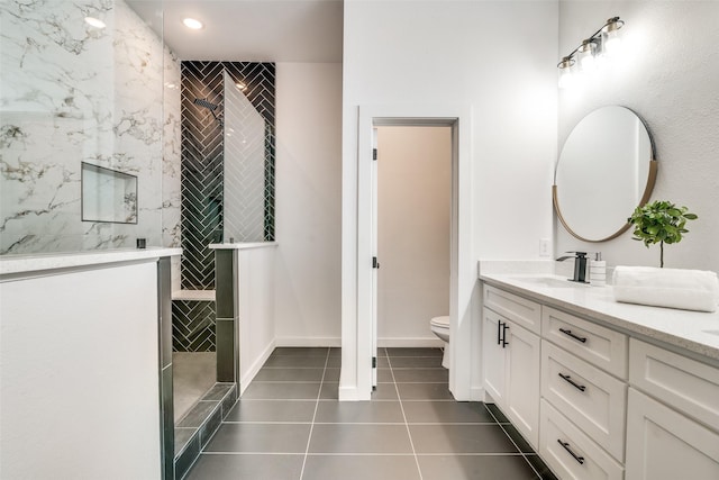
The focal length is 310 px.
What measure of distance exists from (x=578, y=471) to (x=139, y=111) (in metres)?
2.50

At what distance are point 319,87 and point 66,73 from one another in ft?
7.24

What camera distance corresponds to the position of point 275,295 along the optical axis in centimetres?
317

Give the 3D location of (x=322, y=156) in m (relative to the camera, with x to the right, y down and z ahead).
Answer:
(-0.37, -0.84, 3.17)

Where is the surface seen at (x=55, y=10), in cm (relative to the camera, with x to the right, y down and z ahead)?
(-122, -92, 126)

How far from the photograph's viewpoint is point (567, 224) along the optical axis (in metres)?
2.09

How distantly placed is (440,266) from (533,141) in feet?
4.69

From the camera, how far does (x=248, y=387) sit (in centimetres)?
232

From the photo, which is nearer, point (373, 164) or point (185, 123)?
point (373, 164)

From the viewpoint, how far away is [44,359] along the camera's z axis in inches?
30.7

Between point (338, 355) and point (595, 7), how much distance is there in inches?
125

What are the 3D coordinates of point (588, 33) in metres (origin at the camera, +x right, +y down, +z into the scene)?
(1.43, -1.29, 1.96)

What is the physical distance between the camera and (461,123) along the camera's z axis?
2.17 meters

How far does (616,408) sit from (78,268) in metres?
1.73

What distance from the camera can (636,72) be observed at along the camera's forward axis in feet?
5.42

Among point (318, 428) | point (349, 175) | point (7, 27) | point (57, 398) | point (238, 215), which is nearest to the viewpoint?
point (57, 398)

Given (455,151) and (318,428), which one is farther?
(455,151)

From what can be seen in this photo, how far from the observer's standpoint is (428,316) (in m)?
3.17

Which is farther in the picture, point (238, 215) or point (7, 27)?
point (238, 215)

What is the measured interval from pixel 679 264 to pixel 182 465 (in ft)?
8.06

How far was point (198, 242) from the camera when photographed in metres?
3.07

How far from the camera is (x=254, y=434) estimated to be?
1.79 m

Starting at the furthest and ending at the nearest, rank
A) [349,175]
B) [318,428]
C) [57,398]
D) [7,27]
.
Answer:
1. [349,175]
2. [318,428]
3. [7,27]
4. [57,398]
